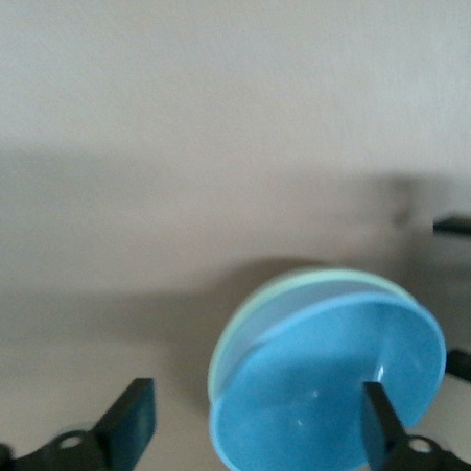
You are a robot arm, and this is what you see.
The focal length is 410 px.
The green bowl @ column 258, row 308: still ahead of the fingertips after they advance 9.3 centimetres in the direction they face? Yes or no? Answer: No.
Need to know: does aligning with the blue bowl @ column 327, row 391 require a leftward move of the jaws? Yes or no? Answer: No.
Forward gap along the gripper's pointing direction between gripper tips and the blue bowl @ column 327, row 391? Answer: The blue bowl @ column 327, row 391 lies ahead of the gripper tips, along the gripper axis, by 9 centimetres.
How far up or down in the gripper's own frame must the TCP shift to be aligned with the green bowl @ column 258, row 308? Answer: For the arm to point straight at the green bowl @ column 258, row 308, its up/down shift in the gripper's own frame is 3 centimetres up.
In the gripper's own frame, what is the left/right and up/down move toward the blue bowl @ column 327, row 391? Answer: The in-plane displacement from the gripper axis to the blue bowl @ column 327, row 391 amounts to 4 centimetres right and 3 centimetres down.
